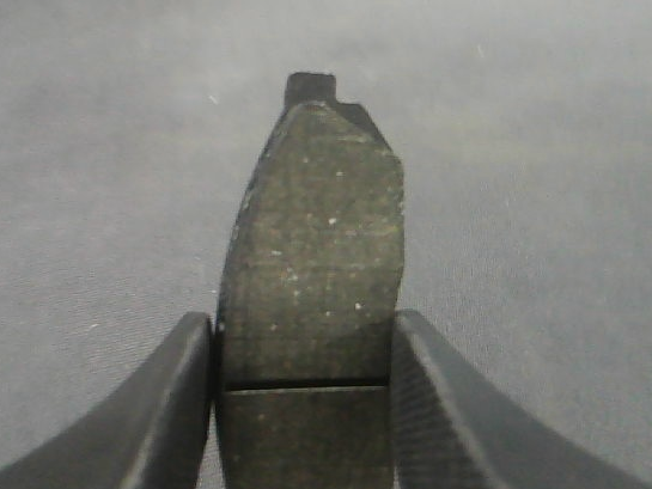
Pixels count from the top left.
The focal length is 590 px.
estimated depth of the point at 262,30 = 64.8 cm.
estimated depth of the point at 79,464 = 7.1 cm.
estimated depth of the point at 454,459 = 7.4 cm.
